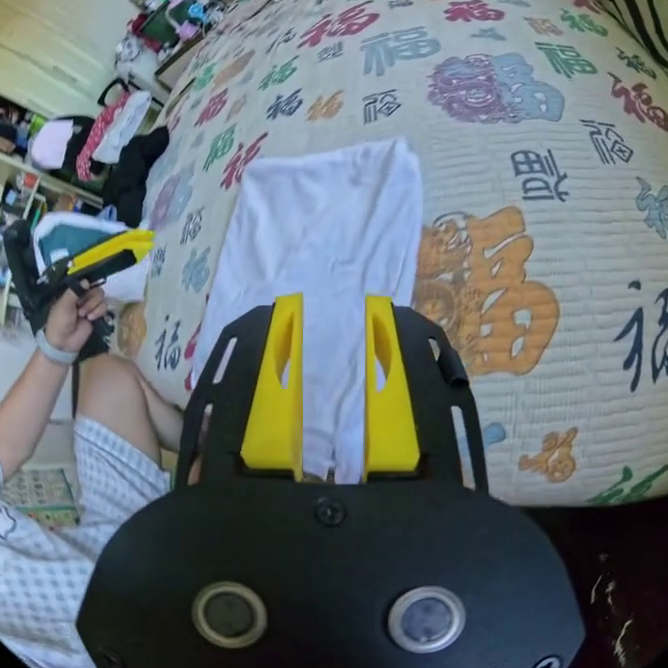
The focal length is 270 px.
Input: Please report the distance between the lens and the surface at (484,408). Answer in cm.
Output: 20.7 centimeters.
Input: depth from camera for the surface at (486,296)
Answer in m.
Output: 0.214 meters.
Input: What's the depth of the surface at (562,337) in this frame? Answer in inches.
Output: 7.2 inches.
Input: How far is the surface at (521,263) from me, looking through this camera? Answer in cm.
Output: 20.1 centimeters.
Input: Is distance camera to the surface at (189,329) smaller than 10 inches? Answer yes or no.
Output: No.
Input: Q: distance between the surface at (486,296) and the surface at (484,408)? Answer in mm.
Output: 97 millimeters.
